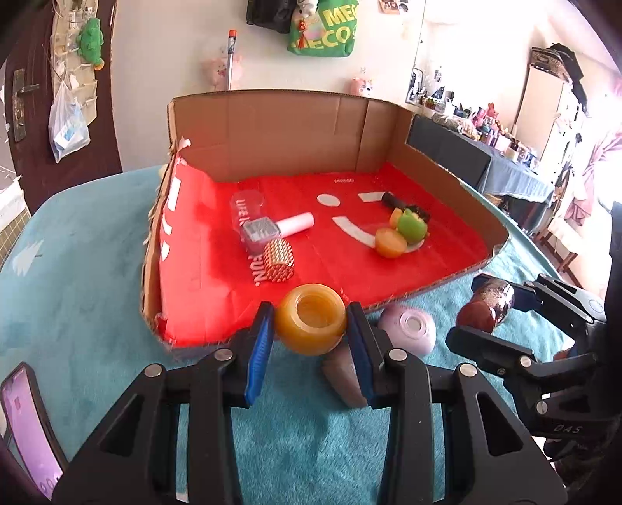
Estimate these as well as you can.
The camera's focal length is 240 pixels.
To reach the cardboard tray at pixel [245, 134], which vertical direction in the picture must the gold studded cylinder at pixel [277, 251] travel?
=> up
Is the gold studded cylinder at pixel [277, 251] less than 0.01 m wide from edge to edge?
=> no
